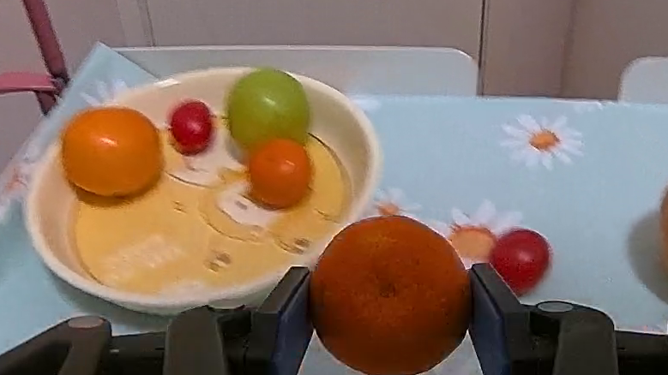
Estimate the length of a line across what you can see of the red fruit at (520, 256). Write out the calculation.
True span ≈ 2.8 cm
Edge pixels: (500, 236), (541, 277)
Apparent span = √((541 − 500)² + (277 − 236)²) = 58 px
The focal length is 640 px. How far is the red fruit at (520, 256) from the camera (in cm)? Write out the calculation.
Depth = focal length × true span ÷ apparent span = 640 × 2.8 ÷ 58 = 30.9 cm
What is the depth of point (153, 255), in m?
0.317
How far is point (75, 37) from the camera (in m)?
1.179
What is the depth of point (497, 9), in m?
1.332
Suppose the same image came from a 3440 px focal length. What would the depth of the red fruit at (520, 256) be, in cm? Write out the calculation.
Depth = focal length × true span ÷ apparent span = 3440 × 2.8 ÷ 58 = 166.1 cm
